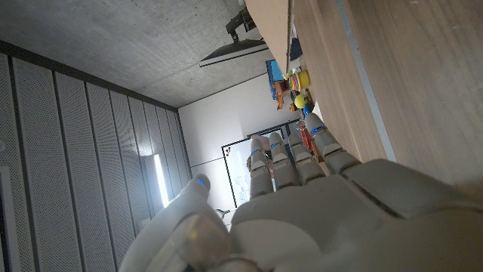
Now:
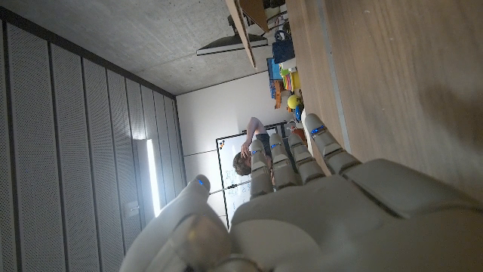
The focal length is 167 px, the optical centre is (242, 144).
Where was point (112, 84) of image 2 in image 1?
[115, 103]
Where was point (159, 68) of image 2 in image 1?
[160, 83]
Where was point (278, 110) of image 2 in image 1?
[281, 111]
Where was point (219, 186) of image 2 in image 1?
[229, 192]
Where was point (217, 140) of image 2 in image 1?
[223, 147]
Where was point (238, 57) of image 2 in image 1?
[236, 63]
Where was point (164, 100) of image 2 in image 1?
[166, 114]
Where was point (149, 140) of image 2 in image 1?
[156, 154]
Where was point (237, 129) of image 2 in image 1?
[241, 134]
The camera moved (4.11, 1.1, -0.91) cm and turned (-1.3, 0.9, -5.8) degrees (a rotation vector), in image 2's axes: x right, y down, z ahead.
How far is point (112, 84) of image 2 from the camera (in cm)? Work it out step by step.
Match in image 1: (115, 103)
Lens distortion: small
With the camera's turn undone = (115, 103) rotated by (1.3, -0.9, 5.8) degrees = (115, 85)
Parallax in x = 115 - 112 = 3 px, too small to triangulate
Depth ≈ 161.3 cm
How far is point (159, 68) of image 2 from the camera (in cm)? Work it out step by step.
Match in image 1: (160, 83)
Lens distortion: small, but non-square pixels can throw off triangulation
Depth ≈ 184.3 cm
